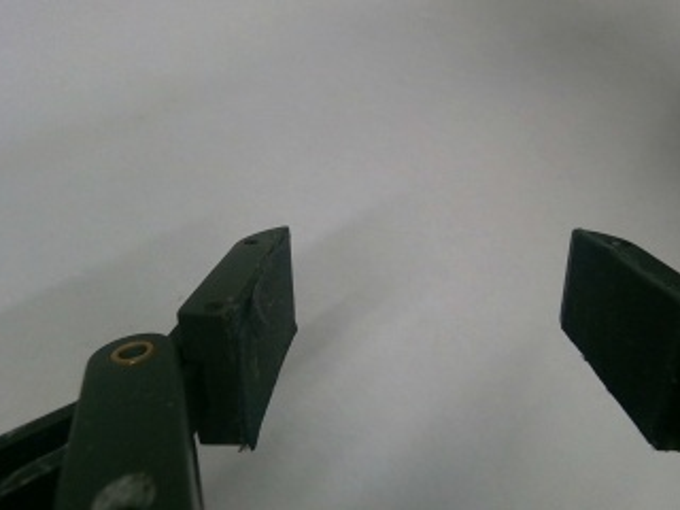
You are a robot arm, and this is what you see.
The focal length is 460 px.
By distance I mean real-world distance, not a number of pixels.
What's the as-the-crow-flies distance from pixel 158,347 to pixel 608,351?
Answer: They're about 8.1 cm apart.
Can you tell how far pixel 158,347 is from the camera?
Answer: Estimated at 7.3 cm.
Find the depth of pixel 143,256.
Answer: About 14.2 cm.
